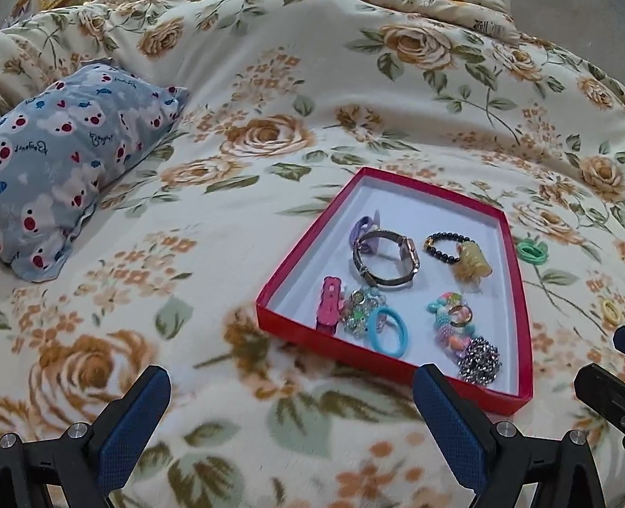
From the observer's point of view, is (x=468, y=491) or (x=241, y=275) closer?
(x=468, y=491)

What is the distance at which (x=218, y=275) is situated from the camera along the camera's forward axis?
0.287 metres

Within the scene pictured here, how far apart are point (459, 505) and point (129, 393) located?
0.173 metres

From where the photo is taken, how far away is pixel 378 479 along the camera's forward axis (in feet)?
0.402

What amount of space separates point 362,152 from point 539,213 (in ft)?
1.134

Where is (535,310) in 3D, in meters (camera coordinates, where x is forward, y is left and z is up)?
(0.236, -0.230, -0.051)

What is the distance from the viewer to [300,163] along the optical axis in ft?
1.688

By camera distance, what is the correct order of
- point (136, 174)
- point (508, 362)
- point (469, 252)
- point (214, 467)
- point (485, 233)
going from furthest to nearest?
point (136, 174), point (485, 233), point (469, 252), point (508, 362), point (214, 467)

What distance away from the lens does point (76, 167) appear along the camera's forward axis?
0.348m

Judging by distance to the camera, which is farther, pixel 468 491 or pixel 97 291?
pixel 97 291

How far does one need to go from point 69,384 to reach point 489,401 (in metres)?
0.347

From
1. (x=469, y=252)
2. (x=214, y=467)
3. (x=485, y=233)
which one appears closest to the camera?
(x=214, y=467)

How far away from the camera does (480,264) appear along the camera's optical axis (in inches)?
9.85

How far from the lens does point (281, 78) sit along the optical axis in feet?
1.771

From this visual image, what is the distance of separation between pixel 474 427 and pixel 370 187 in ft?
1.236

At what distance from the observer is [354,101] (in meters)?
0.547

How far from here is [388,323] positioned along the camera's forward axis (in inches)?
8.95

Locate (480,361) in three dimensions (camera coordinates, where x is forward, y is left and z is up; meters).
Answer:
(0.189, -0.131, -0.078)

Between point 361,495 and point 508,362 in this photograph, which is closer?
point 361,495

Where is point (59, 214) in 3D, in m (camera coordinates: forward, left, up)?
(0.322, 0.378, 0.072)

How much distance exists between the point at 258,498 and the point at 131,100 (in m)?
0.673

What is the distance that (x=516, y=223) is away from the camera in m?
0.372

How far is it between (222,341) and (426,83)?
619 millimetres
